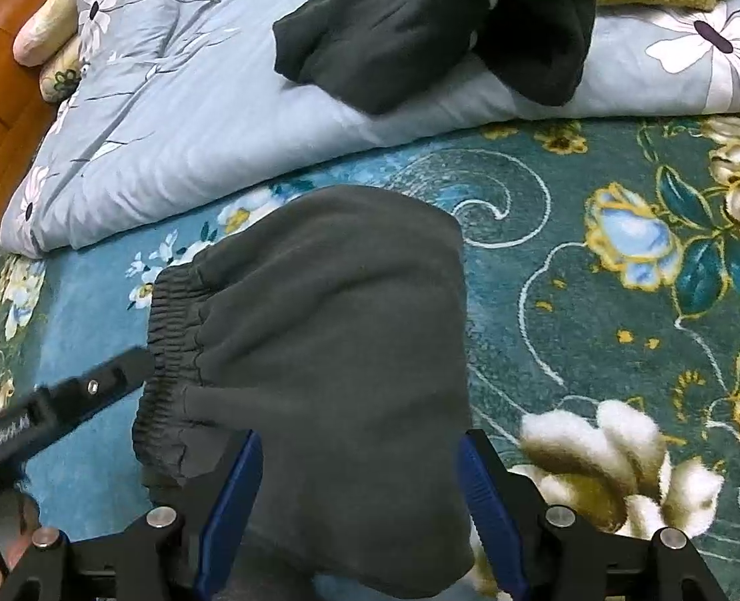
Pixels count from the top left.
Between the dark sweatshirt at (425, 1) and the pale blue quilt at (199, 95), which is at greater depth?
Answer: The pale blue quilt.
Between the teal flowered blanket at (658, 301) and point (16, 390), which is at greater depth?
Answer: Point (16, 390).
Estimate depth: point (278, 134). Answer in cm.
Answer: 34.0 centimeters.
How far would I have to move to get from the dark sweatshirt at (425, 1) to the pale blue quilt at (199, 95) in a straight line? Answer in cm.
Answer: 32.5 centimeters.
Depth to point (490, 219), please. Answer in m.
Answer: 0.282 meters.
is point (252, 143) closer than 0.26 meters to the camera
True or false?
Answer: False.
